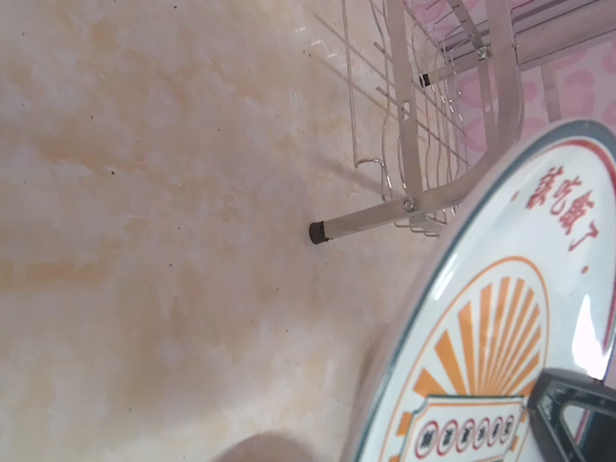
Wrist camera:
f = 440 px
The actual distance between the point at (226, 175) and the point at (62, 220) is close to 0.111 meters.
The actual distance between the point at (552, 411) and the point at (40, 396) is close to 0.210 meters.
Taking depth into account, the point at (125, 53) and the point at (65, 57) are 0.035 meters apart.
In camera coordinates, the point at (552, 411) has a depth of 0.190 meters.
